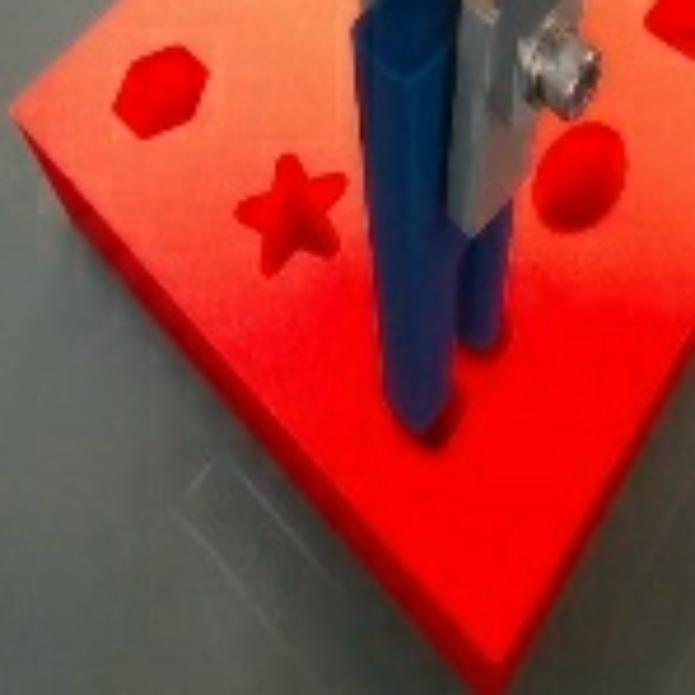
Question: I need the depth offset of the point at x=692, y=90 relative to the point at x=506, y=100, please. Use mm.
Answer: ~125 millimetres

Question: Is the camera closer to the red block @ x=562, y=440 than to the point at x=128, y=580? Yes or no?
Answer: yes

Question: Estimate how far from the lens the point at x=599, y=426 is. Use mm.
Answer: ~200 millimetres

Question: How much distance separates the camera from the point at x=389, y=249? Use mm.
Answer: ~147 millimetres

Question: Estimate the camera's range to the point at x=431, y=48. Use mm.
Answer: ~120 millimetres

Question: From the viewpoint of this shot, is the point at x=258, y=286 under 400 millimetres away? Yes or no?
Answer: yes

